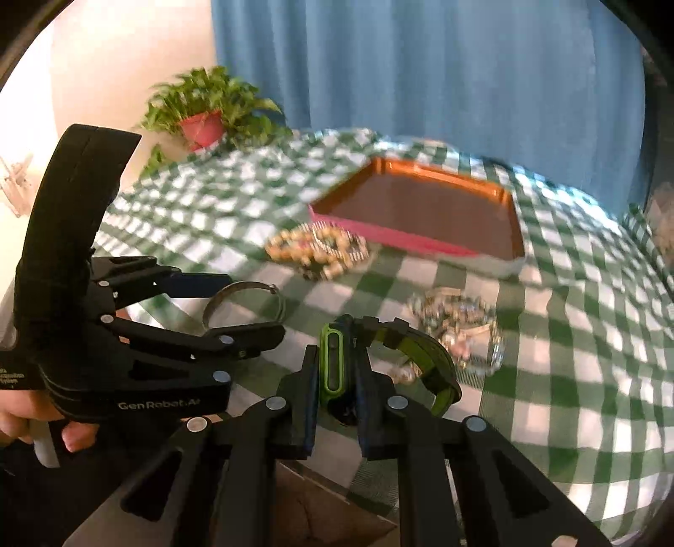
Input: Okay, the point at [253, 249] versus the green-black watch at [333, 366]: which one's closer to the camera?
Output: I'd say the green-black watch at [333, 366].
Input: What distance is the leafy potted plant at [207, 114] from the camera at (inches)?
Output: That's 20in.
Input: Depth estimate for the point at [212, 344], please. Use inches.
Output: 4in.
Input: Using depth, how far is the point at [173, 158] from the point at [414, 236] (inches)?
Output: Looks like 31in.
Input: In terms of distance from the camera, by what margin does the point at [504, 134] exceed the point at [414, 236] (inches)?
Output: The point at [504, 134] sits 6in further back.
Input: Depth of the point at [173, 158] from the viewer (inches)?
Output: Maybe 25in.
Input: Is it the case that the point at [267, 193] is closer to the camera than the point at [427, 404]? (yes/no)
Output: no
